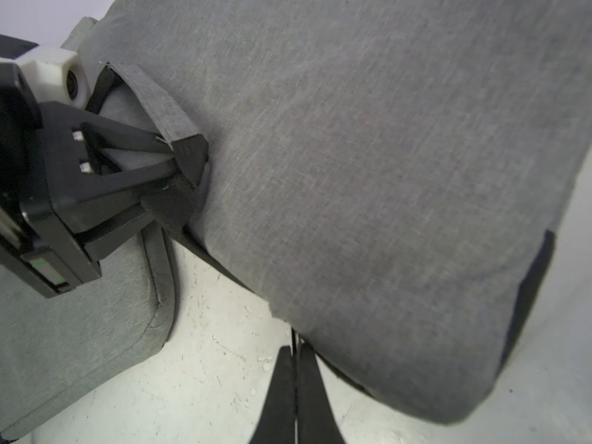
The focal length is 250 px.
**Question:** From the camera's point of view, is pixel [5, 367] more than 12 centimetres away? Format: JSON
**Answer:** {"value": true}

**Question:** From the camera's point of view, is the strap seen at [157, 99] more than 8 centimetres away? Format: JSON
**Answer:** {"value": true}

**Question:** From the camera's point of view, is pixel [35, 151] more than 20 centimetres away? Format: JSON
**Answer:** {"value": false}

